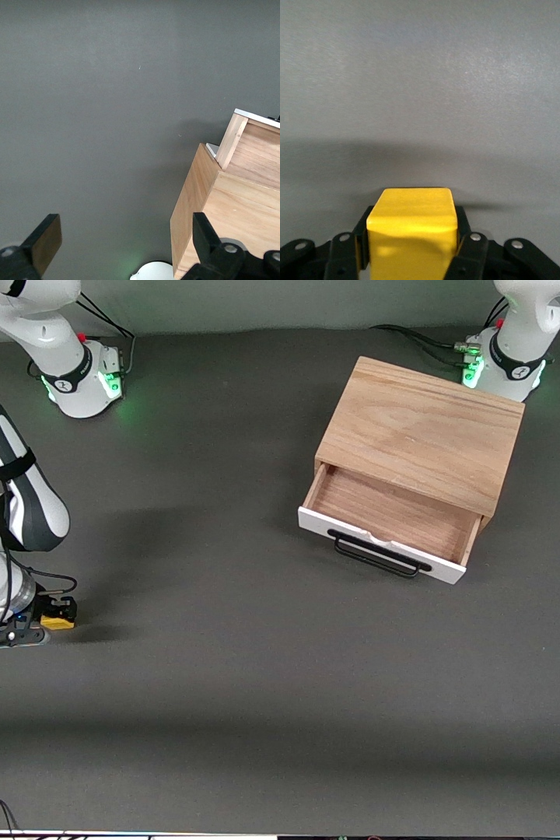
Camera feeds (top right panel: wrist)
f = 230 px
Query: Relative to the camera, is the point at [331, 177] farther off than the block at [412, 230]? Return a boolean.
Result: True
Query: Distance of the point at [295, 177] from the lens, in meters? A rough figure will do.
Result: 0.18m.
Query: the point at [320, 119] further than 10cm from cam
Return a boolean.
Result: True
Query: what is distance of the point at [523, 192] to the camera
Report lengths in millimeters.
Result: 176mm.
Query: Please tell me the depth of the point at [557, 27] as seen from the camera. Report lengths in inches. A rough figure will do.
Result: 6in.
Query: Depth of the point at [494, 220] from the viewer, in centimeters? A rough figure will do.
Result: 18cm.
